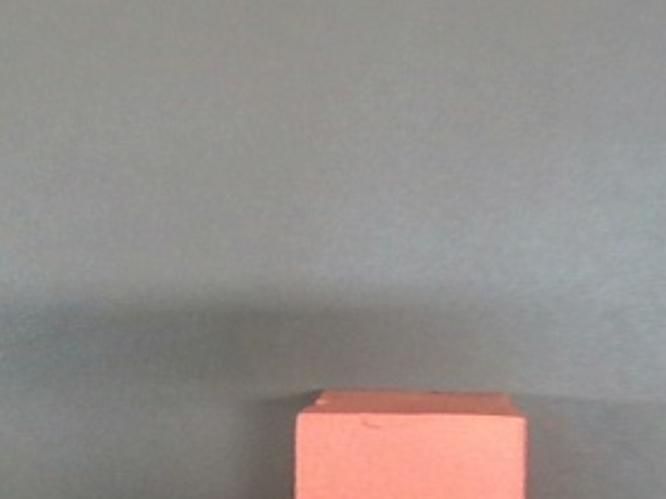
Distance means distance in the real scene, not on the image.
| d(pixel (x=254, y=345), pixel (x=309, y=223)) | 4.4 centimeters |
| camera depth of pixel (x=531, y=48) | 29.9 centimeters |
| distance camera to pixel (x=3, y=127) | 32.4 centimeters |
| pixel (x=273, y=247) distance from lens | 30.7 centimeters |
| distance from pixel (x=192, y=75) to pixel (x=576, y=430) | 17.1 centimeters |
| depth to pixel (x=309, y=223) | 30.5 centimeters |
